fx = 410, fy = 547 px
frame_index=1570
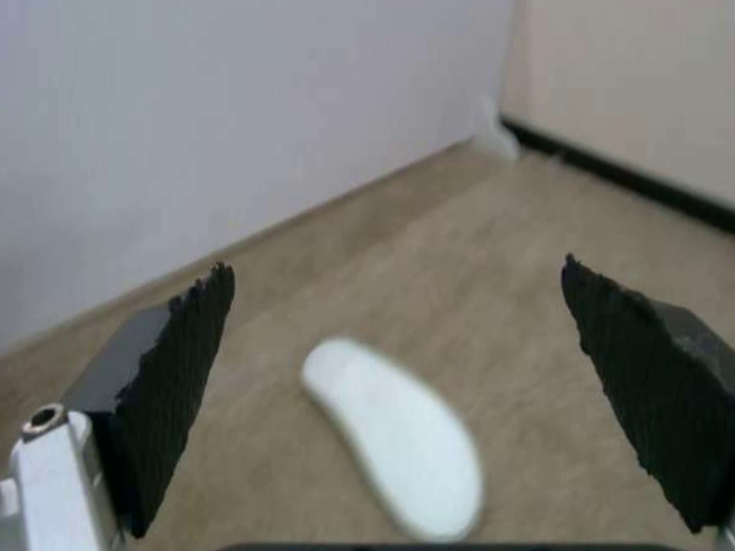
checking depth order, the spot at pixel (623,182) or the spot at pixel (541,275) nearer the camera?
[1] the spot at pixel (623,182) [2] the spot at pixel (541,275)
[2] the spot at pixel (541,275)
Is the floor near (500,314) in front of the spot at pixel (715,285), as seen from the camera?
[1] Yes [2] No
[1] Yes
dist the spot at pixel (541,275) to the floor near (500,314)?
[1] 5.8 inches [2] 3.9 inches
[1] 5.8 inches
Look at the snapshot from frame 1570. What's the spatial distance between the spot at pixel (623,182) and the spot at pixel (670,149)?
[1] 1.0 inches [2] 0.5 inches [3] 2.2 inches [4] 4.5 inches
[4] 4.5 inches
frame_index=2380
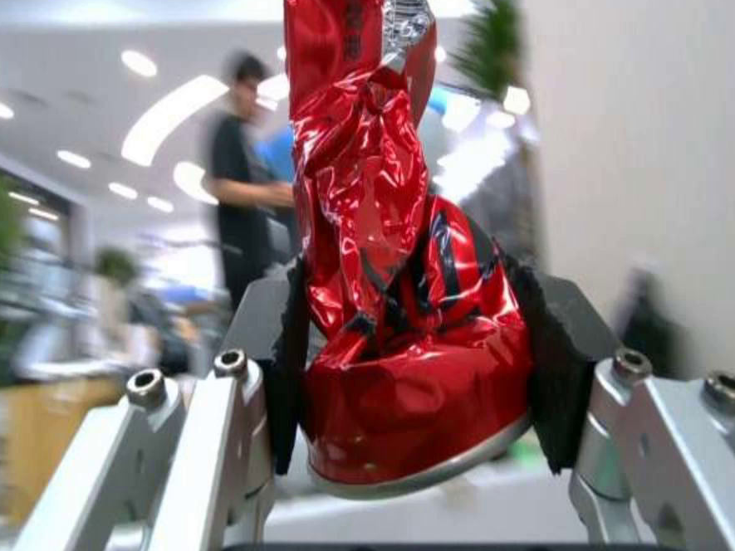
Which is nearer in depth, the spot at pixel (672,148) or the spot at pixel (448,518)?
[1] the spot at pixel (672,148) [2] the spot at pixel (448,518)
[2] the spot at pixel (448,518)
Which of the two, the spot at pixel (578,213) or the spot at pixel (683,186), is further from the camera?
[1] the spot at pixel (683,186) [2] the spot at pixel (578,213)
[2] the spot at pixel (578,213)
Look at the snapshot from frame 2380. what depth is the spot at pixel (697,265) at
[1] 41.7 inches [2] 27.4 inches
[1] 41.7 inches
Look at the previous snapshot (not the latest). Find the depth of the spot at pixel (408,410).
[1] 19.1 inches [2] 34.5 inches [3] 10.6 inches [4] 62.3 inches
[1] 19.1 inches
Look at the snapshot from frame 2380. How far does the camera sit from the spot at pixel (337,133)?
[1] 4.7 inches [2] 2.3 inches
[1] 4.7 inches
